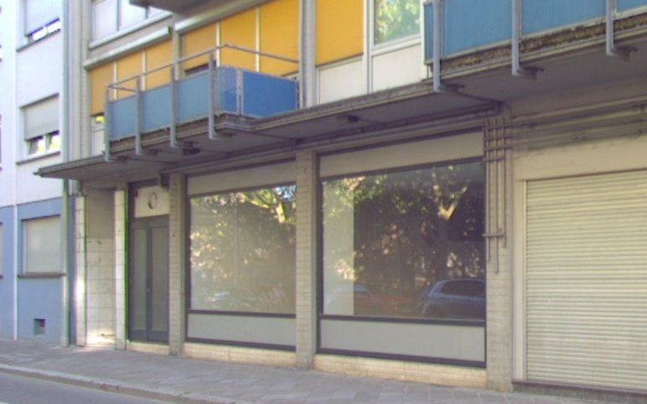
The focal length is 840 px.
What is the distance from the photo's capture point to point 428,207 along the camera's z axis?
20.7m

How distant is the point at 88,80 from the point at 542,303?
13340 millimetres

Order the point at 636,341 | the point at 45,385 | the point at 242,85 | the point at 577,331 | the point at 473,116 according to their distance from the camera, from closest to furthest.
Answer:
the point at 636,341, the point at 577,331, the point at 473,116, the point at 242,85, the point at 45,385

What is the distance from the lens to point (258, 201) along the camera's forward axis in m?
16.7

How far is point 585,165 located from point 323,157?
16.2 feet

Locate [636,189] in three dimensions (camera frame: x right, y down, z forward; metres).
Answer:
(3.47, -0.15, 8.90)

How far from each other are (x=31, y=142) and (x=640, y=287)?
17.8 meters

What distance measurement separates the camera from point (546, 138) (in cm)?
983

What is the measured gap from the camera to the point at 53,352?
19.2 meters

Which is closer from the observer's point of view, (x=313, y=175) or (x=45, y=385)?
(x=313, y=175)

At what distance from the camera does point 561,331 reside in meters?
9.57

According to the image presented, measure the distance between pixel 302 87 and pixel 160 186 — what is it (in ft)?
15.1

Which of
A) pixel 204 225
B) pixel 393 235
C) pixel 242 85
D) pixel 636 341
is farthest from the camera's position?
pixel 393 235

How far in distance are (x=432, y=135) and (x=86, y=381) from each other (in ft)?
22.4

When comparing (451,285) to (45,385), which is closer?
(45,385)

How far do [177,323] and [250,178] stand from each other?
336 centimetres

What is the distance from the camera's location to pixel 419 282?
20.3m

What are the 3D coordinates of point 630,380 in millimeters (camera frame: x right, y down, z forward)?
(3386, 1914, 8745)

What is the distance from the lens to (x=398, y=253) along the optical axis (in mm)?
19836

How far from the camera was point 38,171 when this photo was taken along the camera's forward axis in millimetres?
21679

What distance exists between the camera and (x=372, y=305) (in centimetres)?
1924

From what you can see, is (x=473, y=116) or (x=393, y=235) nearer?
(x=473, y=116)

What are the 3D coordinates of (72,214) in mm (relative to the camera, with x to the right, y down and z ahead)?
(-5504, 327, 20106)
